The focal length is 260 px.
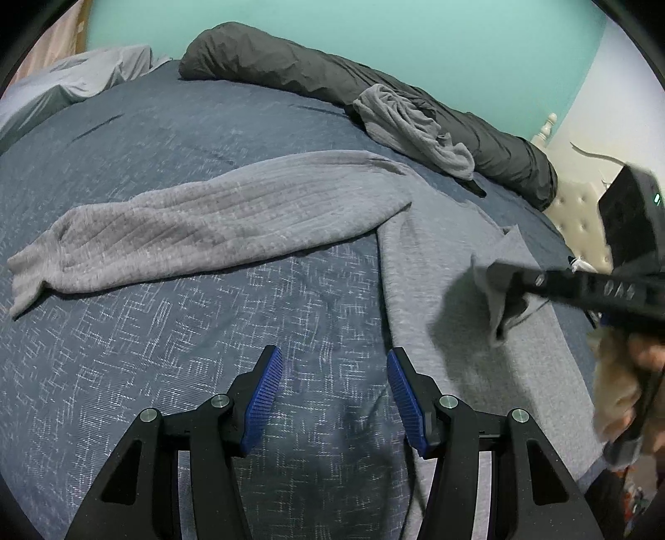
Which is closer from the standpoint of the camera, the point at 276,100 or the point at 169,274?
the point at 169,274

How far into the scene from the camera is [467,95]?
842 millimetres

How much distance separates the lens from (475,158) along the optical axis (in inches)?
32.61

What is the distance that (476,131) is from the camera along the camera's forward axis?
811 mm

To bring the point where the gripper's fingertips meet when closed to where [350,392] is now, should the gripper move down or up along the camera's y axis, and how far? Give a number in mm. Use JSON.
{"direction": "down", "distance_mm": 47}

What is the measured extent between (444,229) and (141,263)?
1.337 ft

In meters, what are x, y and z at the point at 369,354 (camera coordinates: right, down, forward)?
(0.031, 0.060, 0.202)

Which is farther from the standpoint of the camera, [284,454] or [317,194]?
[317,194]

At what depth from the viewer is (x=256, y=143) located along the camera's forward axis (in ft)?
1.214

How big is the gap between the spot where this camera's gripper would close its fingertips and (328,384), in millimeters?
59

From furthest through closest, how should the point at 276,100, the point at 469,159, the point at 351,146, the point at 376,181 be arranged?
the point at 469,159, the point at 276,100, the point at 351,146, the point at 376,181

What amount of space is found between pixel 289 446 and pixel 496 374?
23.5 cm

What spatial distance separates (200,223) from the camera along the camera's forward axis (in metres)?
0.192

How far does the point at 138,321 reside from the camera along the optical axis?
143 mm

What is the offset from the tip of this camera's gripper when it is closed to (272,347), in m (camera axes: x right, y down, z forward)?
(-0.028, -0.004, -0.017)

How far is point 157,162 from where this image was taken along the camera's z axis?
258 millimetres

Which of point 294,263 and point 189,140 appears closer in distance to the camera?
point 294,263

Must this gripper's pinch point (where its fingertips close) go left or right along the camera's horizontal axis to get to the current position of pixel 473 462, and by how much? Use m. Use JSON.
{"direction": "right", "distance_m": 0.038}

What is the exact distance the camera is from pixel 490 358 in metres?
0.244

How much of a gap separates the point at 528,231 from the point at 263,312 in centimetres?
89.6

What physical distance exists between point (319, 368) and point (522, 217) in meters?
0.986

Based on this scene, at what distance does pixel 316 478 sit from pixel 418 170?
0.658 meters

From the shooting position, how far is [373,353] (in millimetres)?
204

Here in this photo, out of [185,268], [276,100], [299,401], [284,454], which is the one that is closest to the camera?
[284,454]

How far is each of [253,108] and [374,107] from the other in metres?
0.313

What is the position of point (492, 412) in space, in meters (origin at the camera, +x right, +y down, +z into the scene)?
(0.164, 0.135, 0.197)

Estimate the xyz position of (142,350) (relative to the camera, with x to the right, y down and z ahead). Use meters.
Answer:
(-0.128, 0.047, 0.134)
